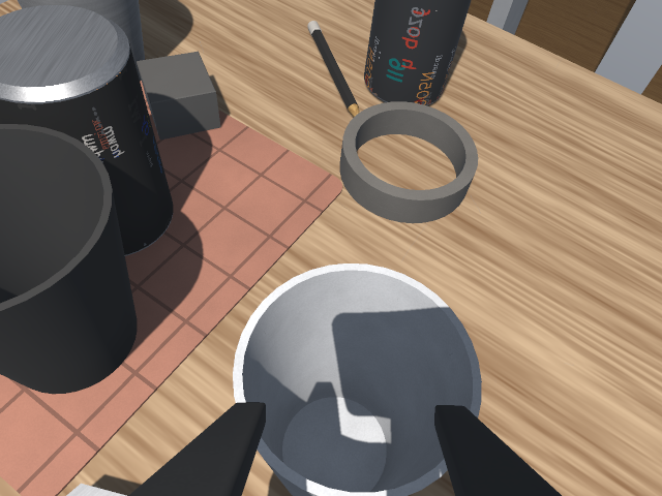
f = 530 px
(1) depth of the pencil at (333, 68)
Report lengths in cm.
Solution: Its depth is about 42.0 centimeters.
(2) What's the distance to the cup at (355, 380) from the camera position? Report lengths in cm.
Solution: Close to 25.8 centimeters.
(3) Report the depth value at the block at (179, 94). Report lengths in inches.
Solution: The block at (179, 94) sits about 13.8 inches away.
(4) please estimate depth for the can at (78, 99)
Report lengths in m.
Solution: Around 0.222 meters.
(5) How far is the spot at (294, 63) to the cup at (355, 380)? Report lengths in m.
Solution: Roughly 0.282 meters.
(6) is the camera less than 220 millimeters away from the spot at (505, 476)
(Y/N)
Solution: Y
